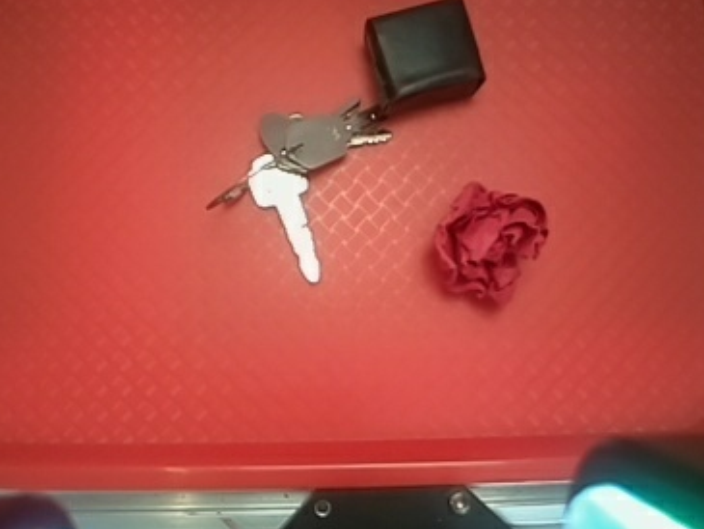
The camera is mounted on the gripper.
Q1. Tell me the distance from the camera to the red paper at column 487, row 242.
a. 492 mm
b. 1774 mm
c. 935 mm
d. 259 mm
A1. d

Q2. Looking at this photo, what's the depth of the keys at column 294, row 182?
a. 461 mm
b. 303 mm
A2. b

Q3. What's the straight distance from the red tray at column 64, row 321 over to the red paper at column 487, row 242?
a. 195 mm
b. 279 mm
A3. a

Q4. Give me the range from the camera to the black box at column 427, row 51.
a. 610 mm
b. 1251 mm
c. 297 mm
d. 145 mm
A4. c

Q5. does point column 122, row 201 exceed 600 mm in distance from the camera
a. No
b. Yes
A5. a

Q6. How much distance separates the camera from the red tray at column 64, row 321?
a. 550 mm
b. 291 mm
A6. b

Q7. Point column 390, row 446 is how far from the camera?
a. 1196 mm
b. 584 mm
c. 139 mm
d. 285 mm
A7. d

